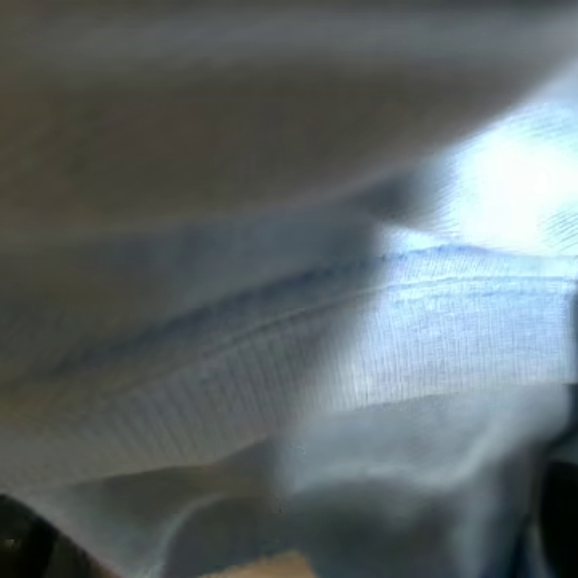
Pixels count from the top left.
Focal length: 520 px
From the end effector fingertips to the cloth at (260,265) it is 0.042 meters.
